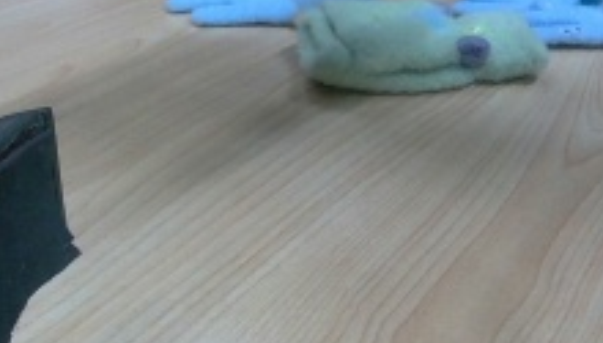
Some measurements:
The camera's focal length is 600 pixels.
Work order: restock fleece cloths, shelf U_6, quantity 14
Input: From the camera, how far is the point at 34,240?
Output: The camera sees the point at 34,240 at a depth of 76 millimetres.
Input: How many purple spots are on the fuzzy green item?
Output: There is one purple spot on it.
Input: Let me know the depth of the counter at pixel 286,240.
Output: The counter at pixel 286,240 has a depth from the camera of 194 millimetres.
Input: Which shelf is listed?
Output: The shelf listed is U_6.
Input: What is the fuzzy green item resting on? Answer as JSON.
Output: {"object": "fuzzy green item", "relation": "on", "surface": "table"}
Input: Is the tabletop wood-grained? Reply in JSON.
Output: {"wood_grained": true}
